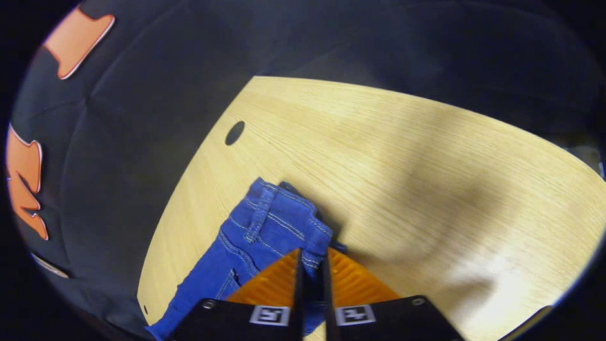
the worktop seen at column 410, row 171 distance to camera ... 136 mm
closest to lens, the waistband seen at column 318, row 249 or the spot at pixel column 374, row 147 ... the waistband seen at column 318, row 249
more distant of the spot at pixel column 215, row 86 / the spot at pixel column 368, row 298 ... the spot at pixel column 215, row 86
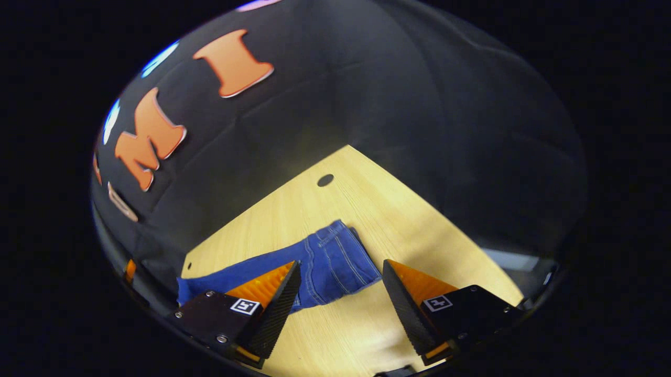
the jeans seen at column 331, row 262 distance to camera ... 216 mm
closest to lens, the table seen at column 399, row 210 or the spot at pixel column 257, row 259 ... the table seen at column 399, row 210
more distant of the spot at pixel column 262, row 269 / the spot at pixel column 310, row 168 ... the spot at pixel column 310, row 168
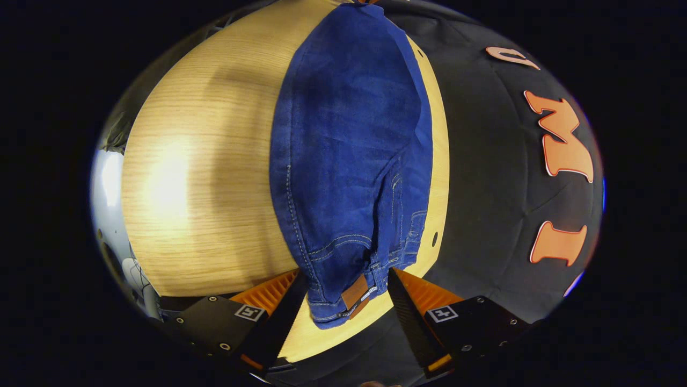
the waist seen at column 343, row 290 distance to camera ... 140 mm
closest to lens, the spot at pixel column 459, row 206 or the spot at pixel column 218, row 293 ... the spot at pixel column 218, row 293
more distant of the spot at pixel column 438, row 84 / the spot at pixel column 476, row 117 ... the spot at pixel column 438, row 84
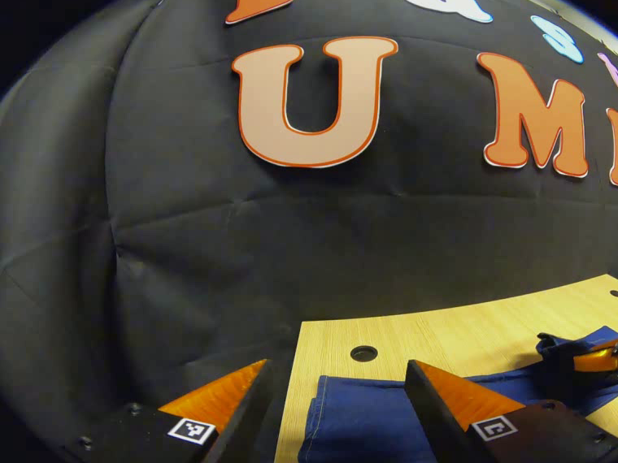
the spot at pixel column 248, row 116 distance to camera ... 228 mm
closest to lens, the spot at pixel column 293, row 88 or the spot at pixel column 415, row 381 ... the spot at pixel column 415, row 381
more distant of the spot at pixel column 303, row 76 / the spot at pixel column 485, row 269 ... the spot at pixel column 485, row 269
